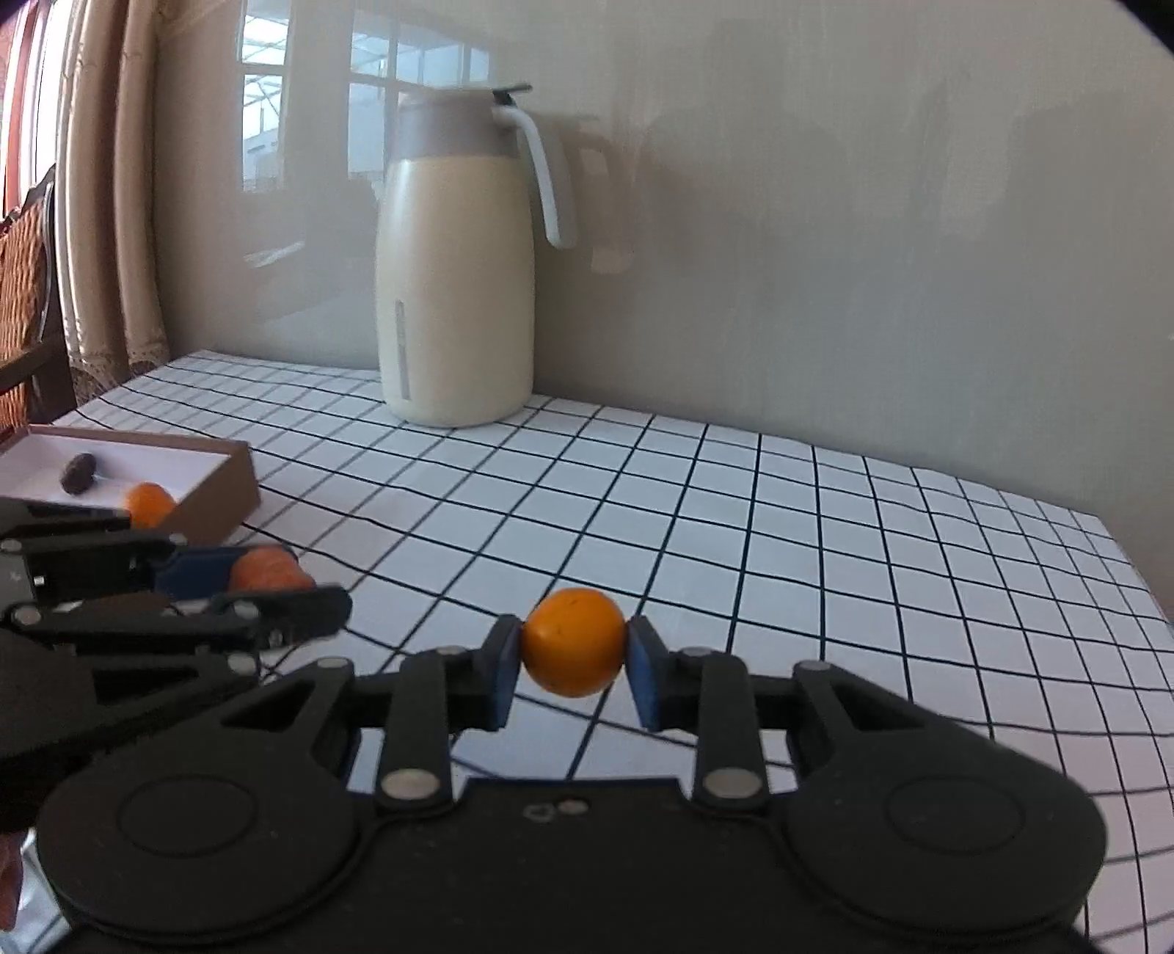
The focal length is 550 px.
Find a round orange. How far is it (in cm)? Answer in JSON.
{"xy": [572, 637], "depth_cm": 13.3}
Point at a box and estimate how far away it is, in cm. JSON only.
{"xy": [210, 478], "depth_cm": 27.2}
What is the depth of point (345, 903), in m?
0.037
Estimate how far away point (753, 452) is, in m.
0.423
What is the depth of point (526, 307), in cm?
42.0
